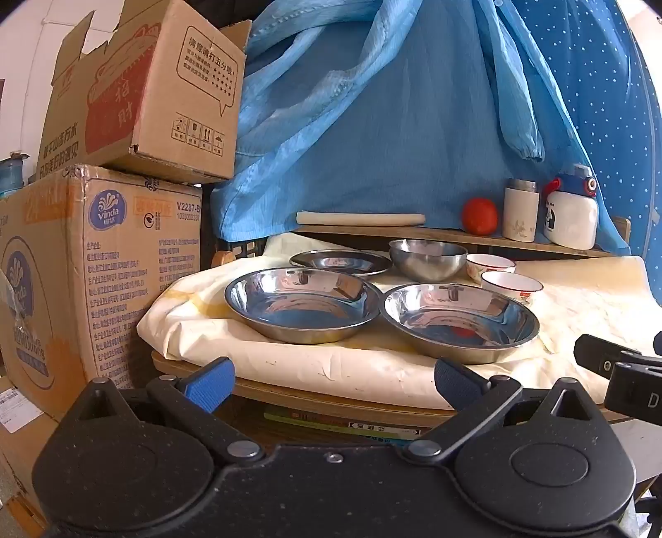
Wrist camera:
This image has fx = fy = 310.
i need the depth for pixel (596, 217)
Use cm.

Roughly 40 centimeters

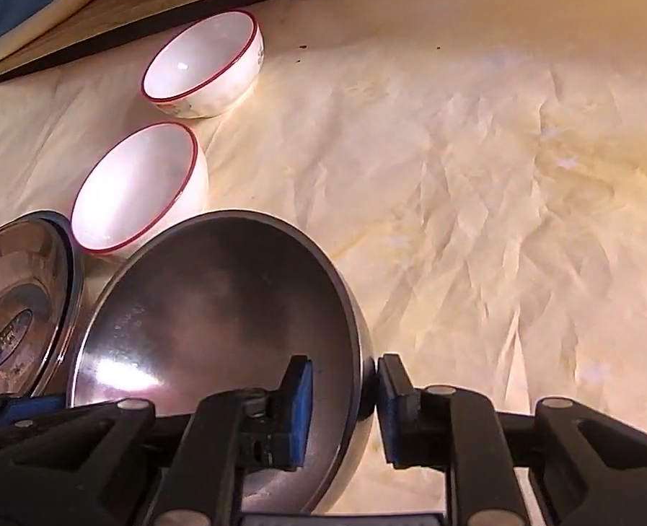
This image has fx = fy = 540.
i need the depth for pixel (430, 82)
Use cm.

Roughly 27 centimeters

